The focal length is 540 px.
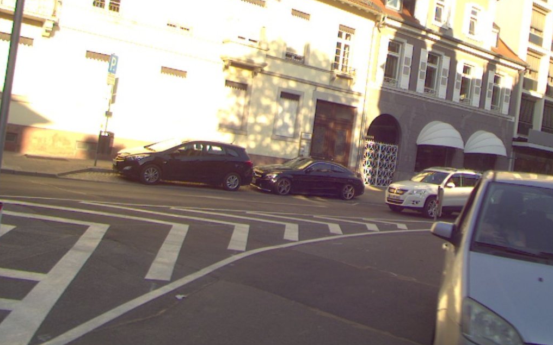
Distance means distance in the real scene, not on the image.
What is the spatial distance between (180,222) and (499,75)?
90.6 ft

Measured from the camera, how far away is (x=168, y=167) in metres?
16.6

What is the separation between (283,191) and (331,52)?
8.81 metres

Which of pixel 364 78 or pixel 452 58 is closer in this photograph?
pixel 364 78

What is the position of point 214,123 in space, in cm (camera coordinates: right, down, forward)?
(-248, -196, 2212)

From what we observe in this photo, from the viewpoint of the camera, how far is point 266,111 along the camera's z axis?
76.7 ft

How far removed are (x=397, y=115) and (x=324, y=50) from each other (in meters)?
5.54

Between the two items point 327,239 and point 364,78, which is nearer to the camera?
point 327,239

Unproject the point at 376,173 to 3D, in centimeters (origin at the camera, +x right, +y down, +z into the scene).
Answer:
(518, 6, 2723)

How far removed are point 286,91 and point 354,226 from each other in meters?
12.4

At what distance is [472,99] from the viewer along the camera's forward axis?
30304mm

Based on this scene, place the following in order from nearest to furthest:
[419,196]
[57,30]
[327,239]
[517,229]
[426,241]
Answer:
1. [517,229]
2. [327,239]
3. [426,241]
4. [419,196]
5. [57,30]

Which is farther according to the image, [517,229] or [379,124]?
[379,124]

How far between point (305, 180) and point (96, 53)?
856 cm

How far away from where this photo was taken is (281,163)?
78.6ft

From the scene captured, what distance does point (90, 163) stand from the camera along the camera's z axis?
62.2ft

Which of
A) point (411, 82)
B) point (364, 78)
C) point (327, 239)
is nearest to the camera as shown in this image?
point (327, 239)

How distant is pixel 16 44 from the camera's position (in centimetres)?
1841

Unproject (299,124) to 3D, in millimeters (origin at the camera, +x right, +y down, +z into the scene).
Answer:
(1058, -2091, 24308)

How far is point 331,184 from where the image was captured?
64.9 ft

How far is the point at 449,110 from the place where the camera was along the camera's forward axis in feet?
96.3

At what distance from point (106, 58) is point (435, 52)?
1719 centimetres

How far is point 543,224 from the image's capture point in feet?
17.6
